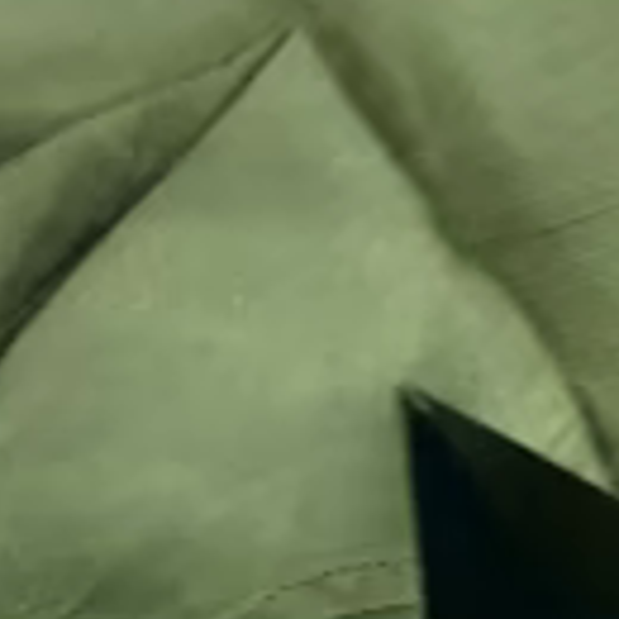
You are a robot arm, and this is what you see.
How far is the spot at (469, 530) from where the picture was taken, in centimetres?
17.2 centimetres.
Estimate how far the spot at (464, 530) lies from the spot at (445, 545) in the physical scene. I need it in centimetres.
1.0 centimetres.
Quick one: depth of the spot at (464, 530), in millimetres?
174 millimetres.
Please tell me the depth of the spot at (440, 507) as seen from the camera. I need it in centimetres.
18.6 centimetres.
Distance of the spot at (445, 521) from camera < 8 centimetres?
No.
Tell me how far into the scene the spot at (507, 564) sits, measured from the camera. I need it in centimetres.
16.0 centimetres.
